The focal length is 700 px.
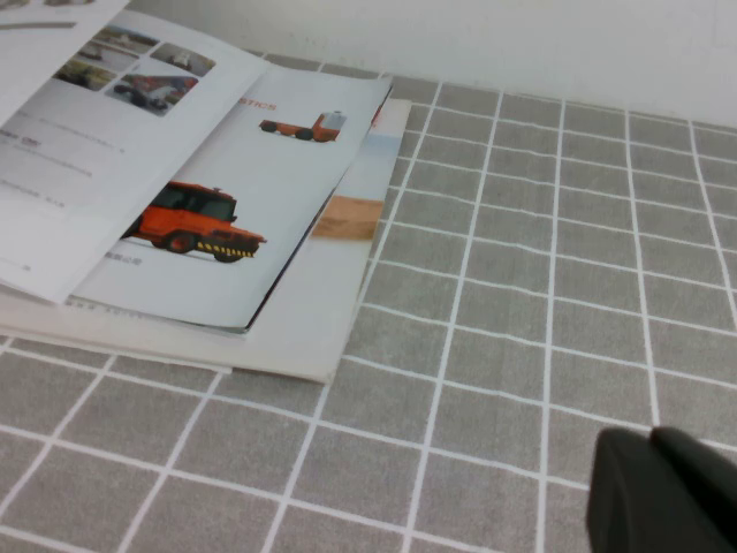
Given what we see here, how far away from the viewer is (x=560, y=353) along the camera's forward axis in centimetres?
34.4

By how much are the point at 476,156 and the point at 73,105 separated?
26.0cm

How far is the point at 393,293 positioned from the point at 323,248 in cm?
4.9

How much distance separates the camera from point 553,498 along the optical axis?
0.282 metres

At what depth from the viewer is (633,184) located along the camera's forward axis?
1.527 ft

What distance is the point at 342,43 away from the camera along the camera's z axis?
21.85 inches

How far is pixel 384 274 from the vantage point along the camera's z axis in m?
0.374

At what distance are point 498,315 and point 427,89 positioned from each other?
0.824ft

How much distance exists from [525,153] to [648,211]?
0.299ft

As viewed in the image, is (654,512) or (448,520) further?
(448,520)

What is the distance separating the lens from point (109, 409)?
29.4 centimetres

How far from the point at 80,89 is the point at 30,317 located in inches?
7.51

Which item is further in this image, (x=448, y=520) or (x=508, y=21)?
(x=508, y=21)

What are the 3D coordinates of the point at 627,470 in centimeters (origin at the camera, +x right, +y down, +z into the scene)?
(3.7, 2.5, 10.0)

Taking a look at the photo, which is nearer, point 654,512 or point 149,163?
point 654,512

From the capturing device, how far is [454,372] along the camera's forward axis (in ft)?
1.072

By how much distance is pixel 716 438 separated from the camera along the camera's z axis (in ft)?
1.028

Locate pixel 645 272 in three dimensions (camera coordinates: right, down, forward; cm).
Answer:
(15.8, -1.1, 39.7)

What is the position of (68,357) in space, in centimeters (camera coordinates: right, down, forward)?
(-13.2, 2.9, 31.2)

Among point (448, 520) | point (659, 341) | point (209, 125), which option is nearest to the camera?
point (448, 520)

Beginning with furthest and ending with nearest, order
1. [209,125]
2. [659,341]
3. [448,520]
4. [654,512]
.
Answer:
[209,125] → [659,341] → [448,520] → [654,512]

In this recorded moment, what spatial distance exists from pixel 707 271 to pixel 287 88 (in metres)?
0.313

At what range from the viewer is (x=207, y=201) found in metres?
0.405
